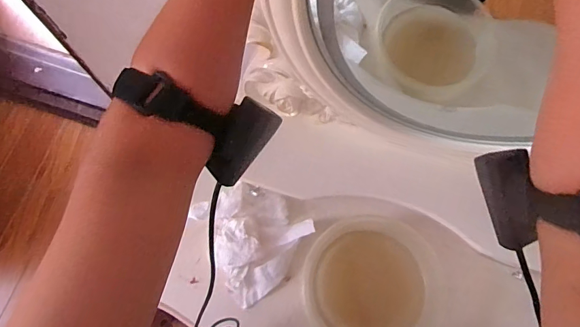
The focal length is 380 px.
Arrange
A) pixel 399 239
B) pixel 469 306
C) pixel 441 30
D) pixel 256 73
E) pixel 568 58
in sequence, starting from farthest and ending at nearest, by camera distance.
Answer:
pixel 441 30
pixel 399 239
pixel 469 306
pixel 256 73
pixel 568 58

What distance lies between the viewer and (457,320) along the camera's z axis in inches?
26.76

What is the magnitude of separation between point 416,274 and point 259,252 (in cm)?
30.2

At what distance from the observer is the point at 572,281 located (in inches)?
8.80

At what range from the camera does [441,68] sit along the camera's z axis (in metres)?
0.89

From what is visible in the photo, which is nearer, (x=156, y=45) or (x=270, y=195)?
(x=156, y=45)

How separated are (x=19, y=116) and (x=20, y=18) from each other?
16.97 inches

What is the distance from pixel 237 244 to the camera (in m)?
0.74

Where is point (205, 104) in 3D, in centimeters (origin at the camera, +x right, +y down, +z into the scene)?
(-5.6, -3.9, 25.6)

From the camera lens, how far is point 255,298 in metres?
0.76

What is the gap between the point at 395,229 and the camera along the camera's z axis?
75.7cm

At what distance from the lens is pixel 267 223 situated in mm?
783

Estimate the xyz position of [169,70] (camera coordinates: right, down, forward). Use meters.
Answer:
(-0.077, -0.059, 0.244)

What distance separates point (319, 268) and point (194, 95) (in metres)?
0.56

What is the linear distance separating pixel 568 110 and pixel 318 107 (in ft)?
1.60

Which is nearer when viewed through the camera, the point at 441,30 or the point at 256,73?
the point at 256,73

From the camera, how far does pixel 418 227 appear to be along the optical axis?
0.73 m

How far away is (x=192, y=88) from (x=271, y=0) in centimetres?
21.7

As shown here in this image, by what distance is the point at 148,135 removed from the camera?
9.35 inches

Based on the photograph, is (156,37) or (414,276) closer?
(156,37)

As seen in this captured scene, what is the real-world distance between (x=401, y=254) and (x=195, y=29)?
0.63 metres

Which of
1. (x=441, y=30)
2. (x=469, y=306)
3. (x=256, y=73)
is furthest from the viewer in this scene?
(x=441, y=30)

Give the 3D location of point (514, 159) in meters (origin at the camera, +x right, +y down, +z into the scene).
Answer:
(0.155, -0.003, 0.264)
